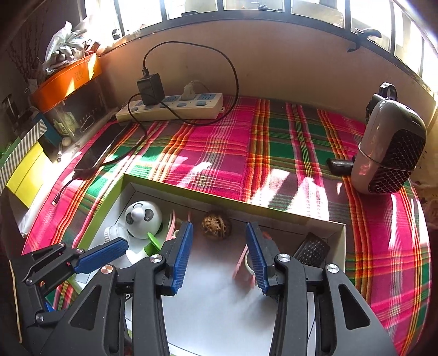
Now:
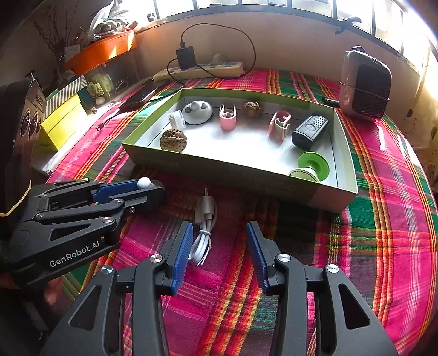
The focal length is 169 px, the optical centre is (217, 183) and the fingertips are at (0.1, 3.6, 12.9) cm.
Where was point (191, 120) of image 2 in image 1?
[135, 233]
